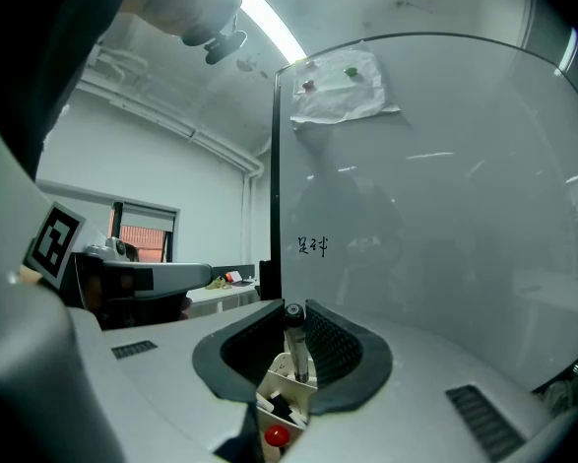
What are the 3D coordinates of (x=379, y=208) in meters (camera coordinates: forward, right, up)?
(0.181, 0.122, 0.031)

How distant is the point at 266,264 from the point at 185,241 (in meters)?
2.11

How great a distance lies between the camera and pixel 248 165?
265.4 centimetres

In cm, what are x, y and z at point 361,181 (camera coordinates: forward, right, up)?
(19.5, 10.5, 7.2)

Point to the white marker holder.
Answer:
[282,394]

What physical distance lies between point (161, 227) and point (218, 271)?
3.318ft

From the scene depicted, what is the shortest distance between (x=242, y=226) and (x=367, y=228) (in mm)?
2637

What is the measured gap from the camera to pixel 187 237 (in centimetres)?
187.0

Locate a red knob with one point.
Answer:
[273,437]

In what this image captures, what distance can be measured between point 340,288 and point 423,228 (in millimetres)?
139

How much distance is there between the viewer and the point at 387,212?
17.5 centimetres

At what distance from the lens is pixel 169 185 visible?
171.0cm

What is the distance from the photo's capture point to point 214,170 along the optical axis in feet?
7.55

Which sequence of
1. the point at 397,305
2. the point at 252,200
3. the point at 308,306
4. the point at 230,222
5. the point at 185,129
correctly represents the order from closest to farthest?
the point at 308,306 < the point at 397,305 < the point at 185,129 < the point at 230,222 < the point at 252,200

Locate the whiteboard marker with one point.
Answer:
(293, 349)

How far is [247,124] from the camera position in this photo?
249.2cm

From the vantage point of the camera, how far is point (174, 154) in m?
1.75

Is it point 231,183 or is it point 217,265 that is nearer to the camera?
point 217,265

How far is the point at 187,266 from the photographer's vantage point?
0.12 metres

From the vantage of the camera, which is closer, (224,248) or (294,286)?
(294,286)
